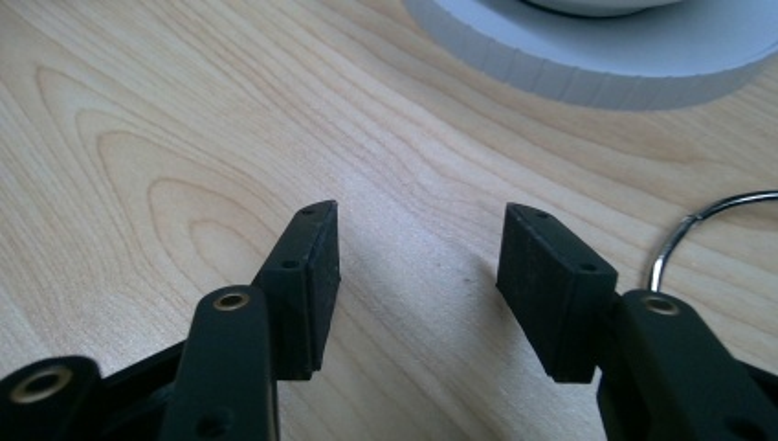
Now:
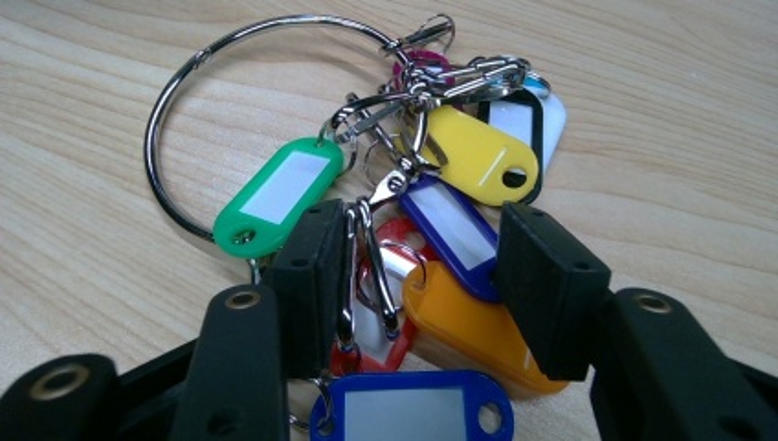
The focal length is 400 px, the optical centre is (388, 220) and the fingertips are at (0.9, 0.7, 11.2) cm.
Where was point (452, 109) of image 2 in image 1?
out of view
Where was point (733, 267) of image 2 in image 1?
out of view
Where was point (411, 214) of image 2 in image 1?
out of view
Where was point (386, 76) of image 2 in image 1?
out of view
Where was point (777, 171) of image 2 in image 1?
out of view
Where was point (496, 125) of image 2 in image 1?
out of view
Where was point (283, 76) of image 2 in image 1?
[770, 251]
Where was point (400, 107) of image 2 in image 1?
out of view
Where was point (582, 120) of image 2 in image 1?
out of view
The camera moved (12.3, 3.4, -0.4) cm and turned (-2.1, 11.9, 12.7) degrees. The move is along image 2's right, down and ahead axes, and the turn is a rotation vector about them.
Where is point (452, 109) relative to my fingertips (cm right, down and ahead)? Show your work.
Same point in image 1: out of view, so can't triangulate
Depth by eye ≈ 12.5 cm
Right of the camera = (x - centre x) · depth / focal length = (452 - 388) · 12.5 / 400 = 2.0 cm
Down from the camera = (y - centre y) · depth / focal length = (109 - 220) · 12.5 / 400 = -3.5 cm
Offset = (right, down, depth) - fingertips = (2.0, -3.5, 12.5) - (0.9, 0.7, 11.2) = (1.1, -4.2, 1.3) cm
Is that point where the fingertips would close? no
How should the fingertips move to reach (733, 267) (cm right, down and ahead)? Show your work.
Same point in image 1: out of view, so can't triangulate
Depth by eye ≈ 12.6 cm
Right of the camera = (x - centre x) · depth / focal length = (733 - 388) · 12.6 / 400 = 10.9 cm
Down from the camera = (y - centre y) · depth / focal length = (267 - 220) · 12.6 / 400 = 1.5 cm
Offset = (right, down, depth) - fingertips = (10.9, 1.5, 12.6) - (0.9, 0.7, 11.2) = (10.0, 0.8, 1.4) cm
Is that point where the fingertips would close? no
